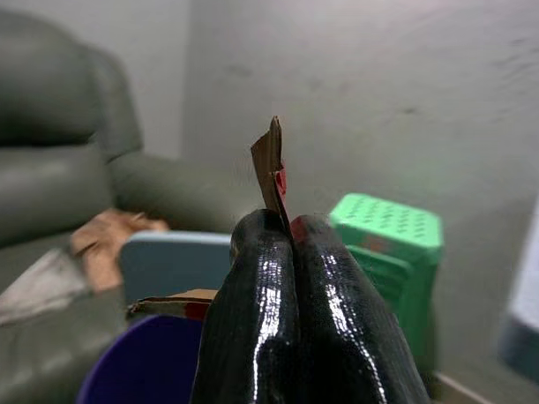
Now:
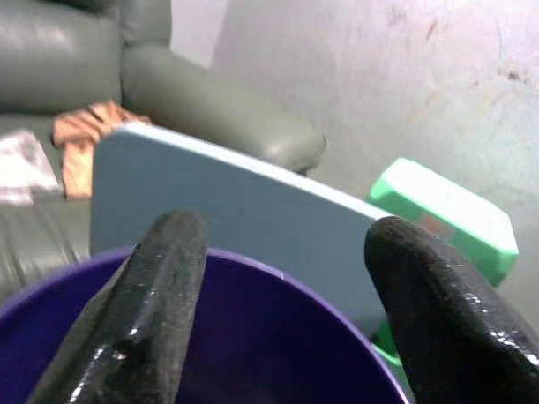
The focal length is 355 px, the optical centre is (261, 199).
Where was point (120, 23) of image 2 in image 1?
[101, 145]
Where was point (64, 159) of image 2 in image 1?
[85, 263]
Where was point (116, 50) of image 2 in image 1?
[103, 166]
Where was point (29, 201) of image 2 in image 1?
[68, 304]
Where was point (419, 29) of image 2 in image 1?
[334, 90]
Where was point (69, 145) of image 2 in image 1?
[87, 251]
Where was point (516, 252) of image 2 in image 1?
[441, 245]
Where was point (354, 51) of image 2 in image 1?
[292, 116]
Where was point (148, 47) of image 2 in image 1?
[128, 156]
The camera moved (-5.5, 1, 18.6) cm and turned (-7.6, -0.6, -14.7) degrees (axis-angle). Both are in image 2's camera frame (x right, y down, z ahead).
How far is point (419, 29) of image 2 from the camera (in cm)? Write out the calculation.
Match in image 1: (334, 90)
Lens distortion: small
Without the rotation = (334, 90) rotated by (7.6, 0.6, 14.7) degrees = (374, 60)
Shift in x = 374 - 419 = -45 px
Pixels from centre = 374 - 261 = 113 px
Depth = (focal length * move right - pixels from centre * move ahead) / shift = (355 * (-5.5) - 113 * 18.6) / (-45) = (-1952.5 - 2101.8) / (-45) = -4054.3 / (-45) = 90.1 cm
